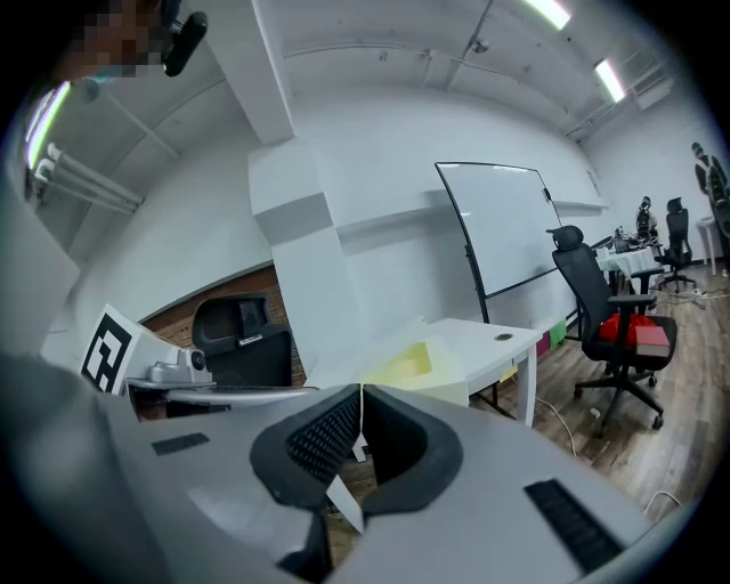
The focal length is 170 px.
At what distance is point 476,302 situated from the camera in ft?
3.785

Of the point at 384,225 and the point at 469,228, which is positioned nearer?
the point at 469,228

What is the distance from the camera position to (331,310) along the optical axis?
3.063 feet

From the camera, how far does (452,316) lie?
3.758 feet

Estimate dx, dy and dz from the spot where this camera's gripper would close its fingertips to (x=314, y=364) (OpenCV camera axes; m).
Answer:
(-0.280, 0.335, 0.815)

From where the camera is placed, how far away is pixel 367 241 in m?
1.125

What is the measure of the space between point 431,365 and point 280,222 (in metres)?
0.961

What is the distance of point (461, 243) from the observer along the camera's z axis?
1.154 metres

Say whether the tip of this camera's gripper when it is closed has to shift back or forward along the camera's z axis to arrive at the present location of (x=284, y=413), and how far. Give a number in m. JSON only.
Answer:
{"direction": "back", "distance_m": 0.040}

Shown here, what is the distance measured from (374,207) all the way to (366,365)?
0.897 metres

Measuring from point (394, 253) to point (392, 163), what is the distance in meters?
0.646

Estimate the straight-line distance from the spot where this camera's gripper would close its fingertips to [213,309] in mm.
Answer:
598

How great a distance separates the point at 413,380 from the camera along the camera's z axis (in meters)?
0.330

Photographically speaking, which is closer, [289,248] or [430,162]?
[289,248]

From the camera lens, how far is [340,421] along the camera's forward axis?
8.2cm

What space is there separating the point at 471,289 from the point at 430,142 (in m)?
1.208

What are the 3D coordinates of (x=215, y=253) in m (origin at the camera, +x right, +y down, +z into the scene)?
(-1.025, -0.292, 0.944)

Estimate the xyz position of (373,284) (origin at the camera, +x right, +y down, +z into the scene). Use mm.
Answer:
(58, -76, 1121)

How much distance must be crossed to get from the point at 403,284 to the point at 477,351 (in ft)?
2.372

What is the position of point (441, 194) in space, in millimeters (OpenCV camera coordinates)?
(532, -701, 1026)

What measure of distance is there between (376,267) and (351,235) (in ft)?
0.902

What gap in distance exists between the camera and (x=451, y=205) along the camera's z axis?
104.1 cm

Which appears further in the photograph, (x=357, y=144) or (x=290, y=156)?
(x=357, y=144)

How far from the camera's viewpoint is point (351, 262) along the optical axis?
3.660 ft

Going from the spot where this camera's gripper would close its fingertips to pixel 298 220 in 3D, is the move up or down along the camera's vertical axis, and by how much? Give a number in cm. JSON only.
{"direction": "up", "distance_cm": 46.8}
